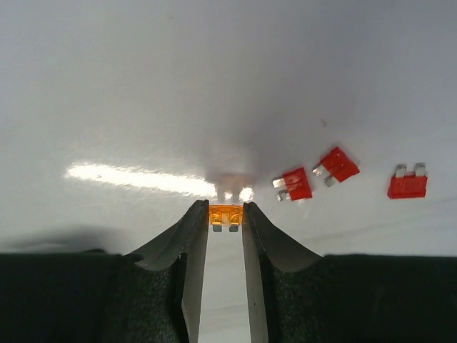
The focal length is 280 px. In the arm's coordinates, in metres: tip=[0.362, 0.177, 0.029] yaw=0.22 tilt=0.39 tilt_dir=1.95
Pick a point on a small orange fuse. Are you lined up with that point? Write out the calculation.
Small orange fuse: pixel (223, 214)
Where the gripper would land: (219, 207)
Error right in the picture ≈ 0.002 m
Error up in the picture ≈ -0.002 m
Picture right, in the arm's axes = (cos(yaw), sin(yaw)) = (cos(0.22), sin(0.22)) = (0.976, 0.218)
Picture up, in the arm's axes = (-sin(yaw), cos(yaw)) = (-0.218, 0.976)
Move = error right × picture right + error up × picture up = 0.002 × (0.976, 0.218) + (-0.002) × (-0.218, 0.976) = (0.002, -0.002) m
New position = tip + move = (0.362, 0.177) + (0.002, -0.002) = (0.364, 0.175) m
Length of the move = √(0.002² + (-0.002)²) = 0.003 m
Lined up (within 0.02 m)? 0.003 < 0.02, so yes
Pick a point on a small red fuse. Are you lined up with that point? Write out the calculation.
Small red fuse: pixel (407, 185)
Where the gripper would land: (219, 207)
Error right in the picture ≈ 0.103 m
Error up in the picture ≈ 0.007 m
Picture right, in the arm's axes = (cos(yaw), sin(yaw)) = (cos(0.22), sin(0.22)) = (0.976, 0.218)
Picture up, in the arm's axes = (-sin(yaw), cos(yaw)) = (-0.218, 0.976)
Move = error right × picture right + error up × picture up = 0.103 × (0.976, 0.218) + 0.007 × (-0.218, 0.976) = (0.099, 0.029) m
New position = tip + move = (0.362, 0.177) + (0.099, 0.029) = (0.461, 0.206) m
Length of the move = √(0.099² + 0.029²) = 0.103 m
Lined up (within 0.02 m)? 0.103 ≥ 0.02, so no
